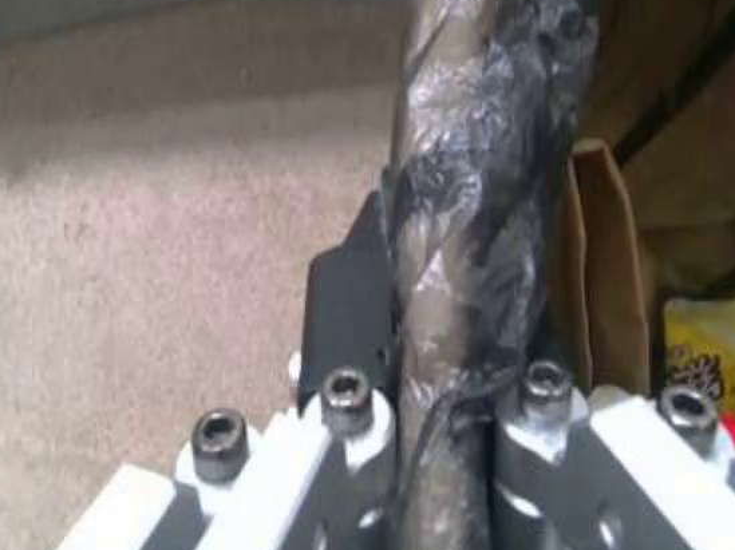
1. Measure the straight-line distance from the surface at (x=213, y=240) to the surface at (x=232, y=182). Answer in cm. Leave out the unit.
5.2
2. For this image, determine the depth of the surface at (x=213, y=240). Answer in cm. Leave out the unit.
64.0
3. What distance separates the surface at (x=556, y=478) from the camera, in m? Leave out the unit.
0.097
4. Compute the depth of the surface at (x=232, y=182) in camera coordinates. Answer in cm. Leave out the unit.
66.4
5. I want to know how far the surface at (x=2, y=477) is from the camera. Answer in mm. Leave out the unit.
574
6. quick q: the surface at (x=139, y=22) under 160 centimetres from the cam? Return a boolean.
True
